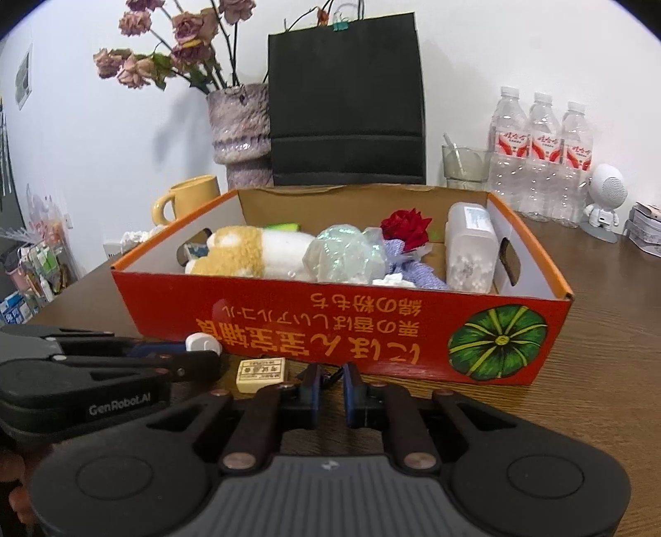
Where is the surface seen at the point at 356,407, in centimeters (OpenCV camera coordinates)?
(0.8, 3.5, 9.3)

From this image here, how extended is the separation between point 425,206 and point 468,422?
0.308m

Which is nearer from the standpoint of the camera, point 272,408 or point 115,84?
point 272,408

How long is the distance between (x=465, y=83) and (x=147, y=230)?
97.9 cm

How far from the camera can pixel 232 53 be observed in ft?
1.243

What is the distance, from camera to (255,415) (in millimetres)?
75

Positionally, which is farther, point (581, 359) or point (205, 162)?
point (205, 162)

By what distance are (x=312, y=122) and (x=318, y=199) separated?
17.1 centimetres

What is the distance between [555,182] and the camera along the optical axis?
38.8 centimetres

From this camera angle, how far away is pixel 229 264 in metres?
0.239

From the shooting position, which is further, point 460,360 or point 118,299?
point 118,299

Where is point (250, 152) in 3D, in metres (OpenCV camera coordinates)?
(-0.146, -0.259, 0.491)

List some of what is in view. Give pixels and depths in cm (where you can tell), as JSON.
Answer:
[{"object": "red cardboard box", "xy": [288, 313], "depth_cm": 17.7}, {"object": "yellow eraser block", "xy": [261, 371], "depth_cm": 18.8}, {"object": "clear jar", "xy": [471, 247]}, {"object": "black bag", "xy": [347, 98], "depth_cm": 39.3}]

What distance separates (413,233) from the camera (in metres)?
0.287

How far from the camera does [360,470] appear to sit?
53 mm

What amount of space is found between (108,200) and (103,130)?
0.272m

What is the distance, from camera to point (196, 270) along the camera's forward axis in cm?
22.9

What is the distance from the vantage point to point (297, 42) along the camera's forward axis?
0.363 meters
